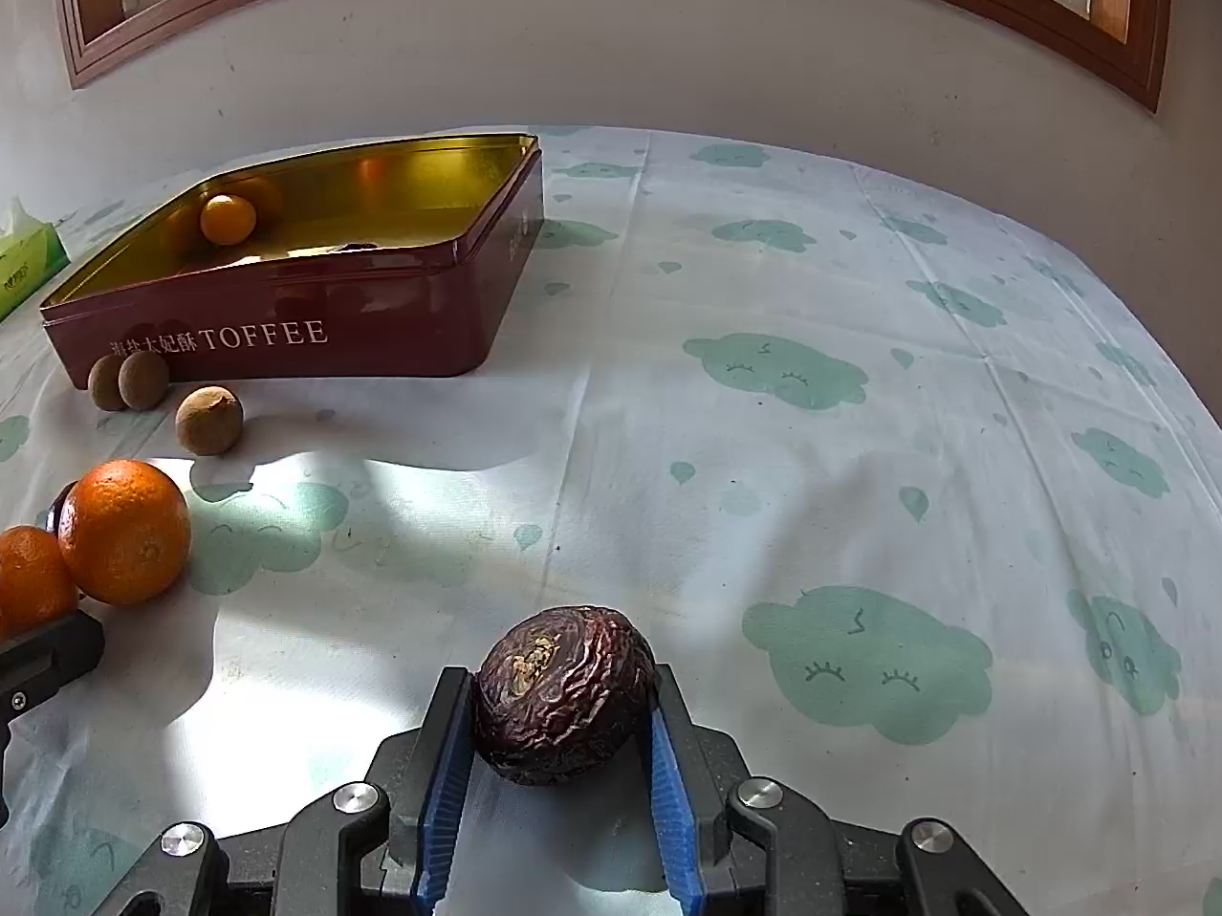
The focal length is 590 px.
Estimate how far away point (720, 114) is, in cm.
49.8
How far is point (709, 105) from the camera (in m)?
0.493
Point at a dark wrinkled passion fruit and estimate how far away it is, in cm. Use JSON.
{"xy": [566, 687], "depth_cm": 10.2}
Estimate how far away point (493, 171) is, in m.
0.294
